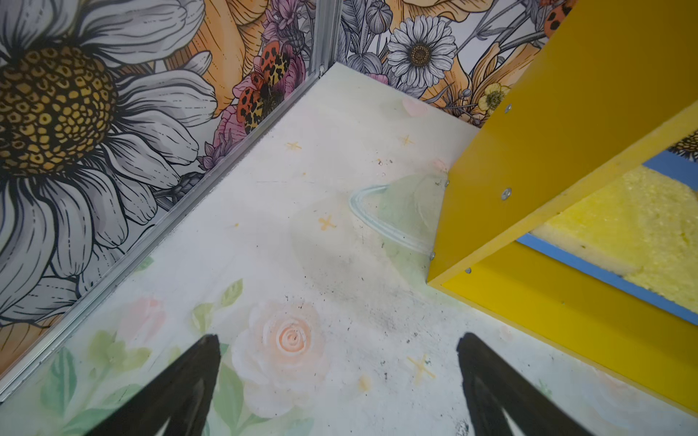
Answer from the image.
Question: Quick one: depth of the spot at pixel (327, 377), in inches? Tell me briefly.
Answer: The camera is separated from the spot at pixel (327, 377) by 9.4in.

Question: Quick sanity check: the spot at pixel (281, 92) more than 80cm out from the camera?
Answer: no

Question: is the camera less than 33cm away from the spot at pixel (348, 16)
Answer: no

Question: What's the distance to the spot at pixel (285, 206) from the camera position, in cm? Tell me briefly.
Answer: From the viewpoint of this photo, the spot at pixel (285, 206) is 32.7cm away.

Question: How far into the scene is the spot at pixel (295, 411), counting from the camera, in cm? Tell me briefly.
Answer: Along the camera's viewing axis, the spot at pixel (295, 411) is 22.3cm out.

